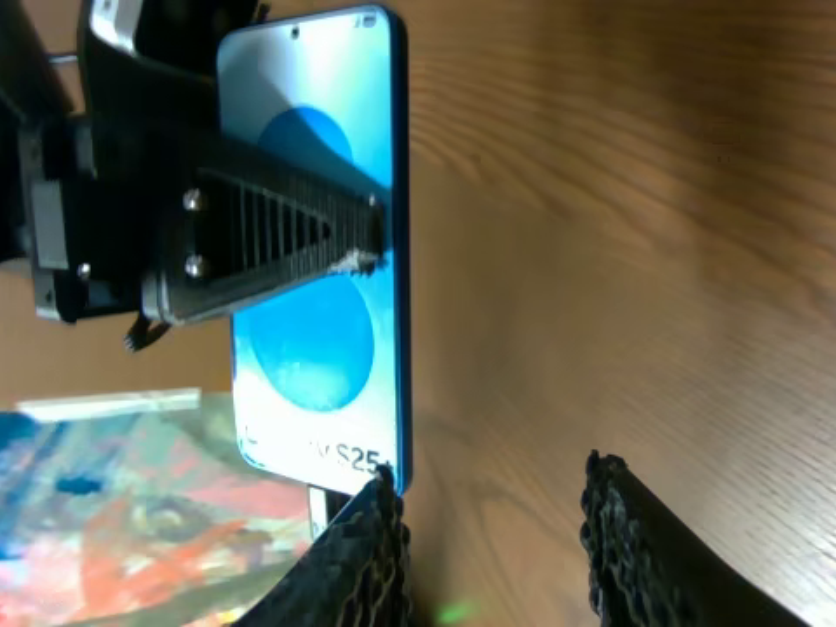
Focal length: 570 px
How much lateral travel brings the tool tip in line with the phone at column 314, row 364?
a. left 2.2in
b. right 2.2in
a

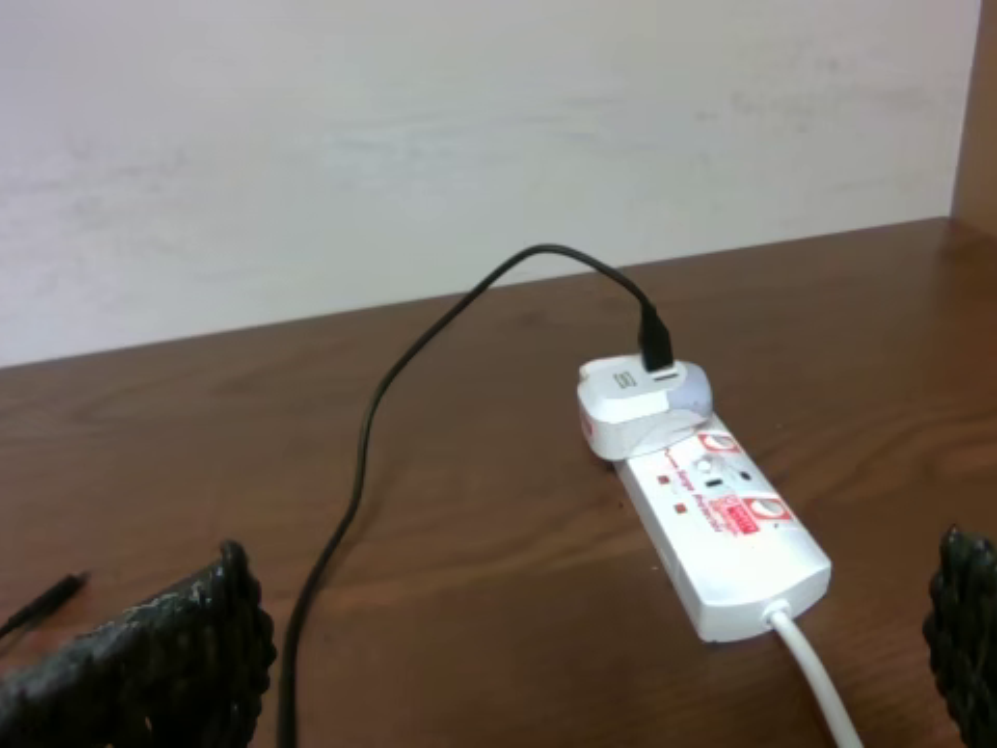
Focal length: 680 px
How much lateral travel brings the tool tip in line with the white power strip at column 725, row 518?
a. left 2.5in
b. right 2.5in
b

